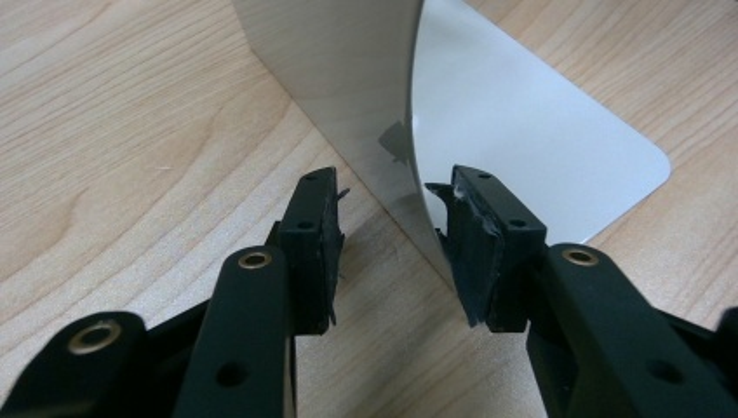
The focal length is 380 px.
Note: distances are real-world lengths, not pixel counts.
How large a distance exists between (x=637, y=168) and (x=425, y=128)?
0.068m

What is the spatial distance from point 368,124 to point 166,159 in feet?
0.268

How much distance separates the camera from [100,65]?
15.5 centimetres

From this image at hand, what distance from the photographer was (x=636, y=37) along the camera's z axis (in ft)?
0.483

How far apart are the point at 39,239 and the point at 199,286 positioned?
58 mm

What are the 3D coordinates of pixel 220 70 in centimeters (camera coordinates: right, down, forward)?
(-5.9, -5.5, 15.0)

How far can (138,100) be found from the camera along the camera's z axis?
0.474 feet

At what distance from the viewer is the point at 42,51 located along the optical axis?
0.161m

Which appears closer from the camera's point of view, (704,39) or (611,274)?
(611,274)

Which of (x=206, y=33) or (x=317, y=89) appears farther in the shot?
(x=206, y=33)

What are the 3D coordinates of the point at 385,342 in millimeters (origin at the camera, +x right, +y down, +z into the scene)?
(4, 35, 98)

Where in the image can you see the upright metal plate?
(348, 96)

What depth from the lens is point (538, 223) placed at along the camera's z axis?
7.2 centimetres

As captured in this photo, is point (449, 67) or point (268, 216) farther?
point (449, 67)

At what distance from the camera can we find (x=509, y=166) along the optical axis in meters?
0.122

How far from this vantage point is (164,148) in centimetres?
13.2

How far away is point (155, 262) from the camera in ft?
0.369
